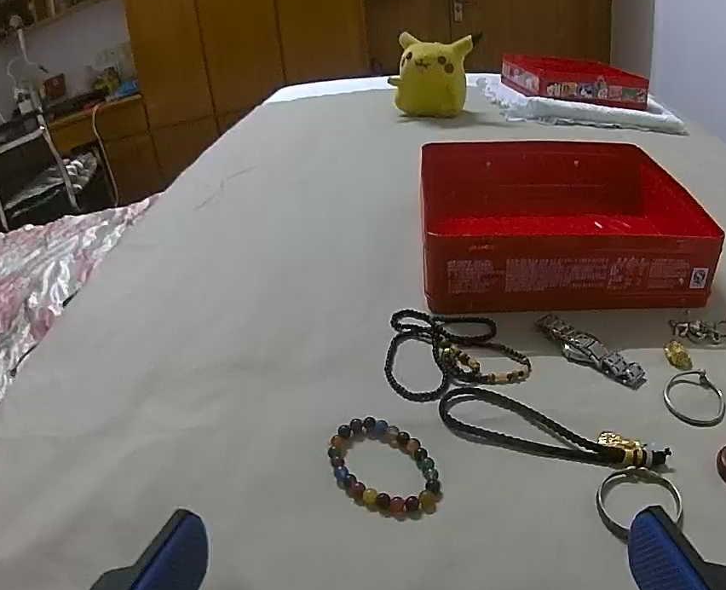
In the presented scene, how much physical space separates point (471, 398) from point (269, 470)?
0.435 feet

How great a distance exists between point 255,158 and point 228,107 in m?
1.738

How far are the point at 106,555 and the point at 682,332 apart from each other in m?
0.428

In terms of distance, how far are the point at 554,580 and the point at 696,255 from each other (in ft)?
0.921

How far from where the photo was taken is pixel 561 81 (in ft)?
2.833

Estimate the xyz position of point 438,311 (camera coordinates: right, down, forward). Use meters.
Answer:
(0.059, 0.013, 0.406)

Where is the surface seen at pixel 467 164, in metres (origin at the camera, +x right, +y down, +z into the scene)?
(0.112, -0.147, 0.560)

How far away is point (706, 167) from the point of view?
0.667 meters

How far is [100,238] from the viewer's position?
4.833ft

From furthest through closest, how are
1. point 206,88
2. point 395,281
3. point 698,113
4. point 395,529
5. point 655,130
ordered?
point 206,88, point 698,113, point 655,130, point 395,281, point 395,529

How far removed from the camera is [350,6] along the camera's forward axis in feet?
6.692

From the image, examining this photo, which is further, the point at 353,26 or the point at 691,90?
the point at 353,26

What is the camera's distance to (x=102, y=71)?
2729 millimetres

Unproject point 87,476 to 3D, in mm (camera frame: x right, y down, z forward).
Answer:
(-189, 114, 302)

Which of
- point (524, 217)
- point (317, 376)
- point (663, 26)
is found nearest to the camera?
point (317, 376)

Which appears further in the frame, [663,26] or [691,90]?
[663,26]

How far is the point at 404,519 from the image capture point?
25.3 cm

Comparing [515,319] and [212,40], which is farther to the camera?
[212,40]

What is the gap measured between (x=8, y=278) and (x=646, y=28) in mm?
2812

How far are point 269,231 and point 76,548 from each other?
385 millimetres

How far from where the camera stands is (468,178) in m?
0.564

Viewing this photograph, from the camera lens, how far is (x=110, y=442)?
12.83 inches

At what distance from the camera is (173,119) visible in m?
2.371
